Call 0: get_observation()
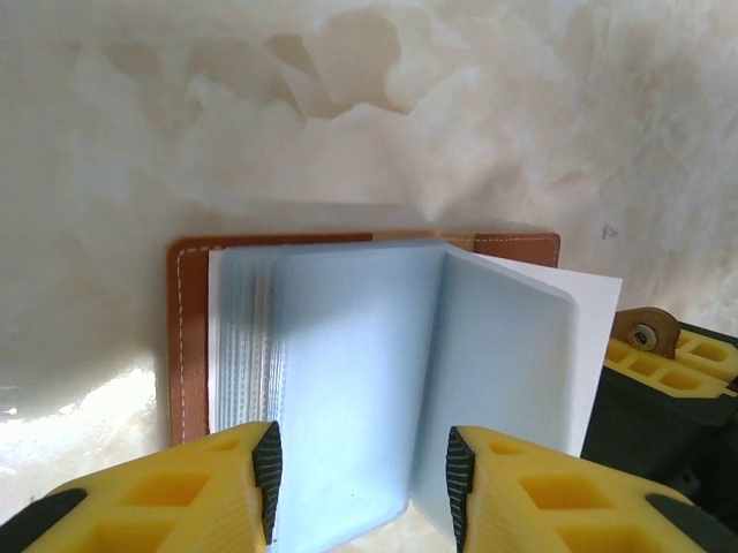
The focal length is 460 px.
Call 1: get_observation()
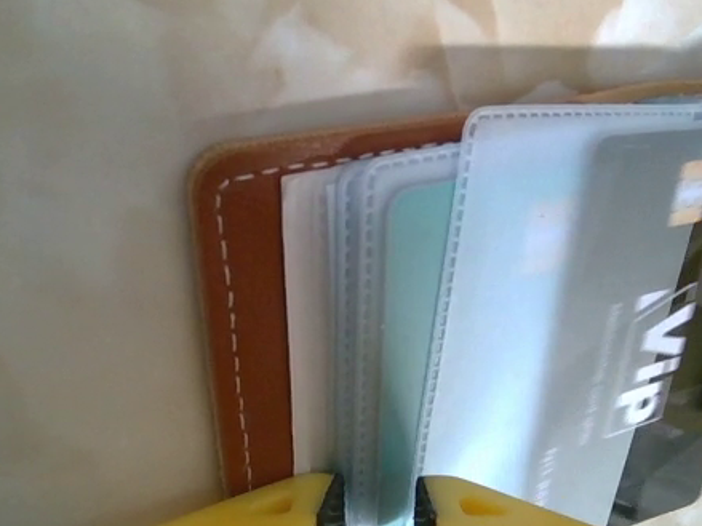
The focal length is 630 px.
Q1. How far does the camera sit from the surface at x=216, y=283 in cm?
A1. The distance between the lens and the surface at x=216, y=283 is 6.9 cm.

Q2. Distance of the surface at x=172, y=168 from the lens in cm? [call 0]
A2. The z-distance from the camera to the surface at x=172, y=168 is 10.4 cm.

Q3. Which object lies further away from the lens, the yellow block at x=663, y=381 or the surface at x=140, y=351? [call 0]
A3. Of the yellow block at x=663, y=381 and the surface at x=140, y=351, the more distant from the viewpoint is the yellow block at x=663, y=381.

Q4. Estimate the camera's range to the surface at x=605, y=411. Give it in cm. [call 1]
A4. Seen from the camera, the surface at x=605, y=411 lies at a depth of 11.2 cm.

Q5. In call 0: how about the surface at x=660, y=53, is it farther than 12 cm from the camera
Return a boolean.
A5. true

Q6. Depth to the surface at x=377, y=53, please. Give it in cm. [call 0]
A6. From where the picture was taken, the surface at x=377, y=53 is about 12.6 cm away.

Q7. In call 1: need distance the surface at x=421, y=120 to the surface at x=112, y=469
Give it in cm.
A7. The 3D distance between the surface at x=421, y=120 and the surface at x=112, y=469 comes to 5.5 cm.

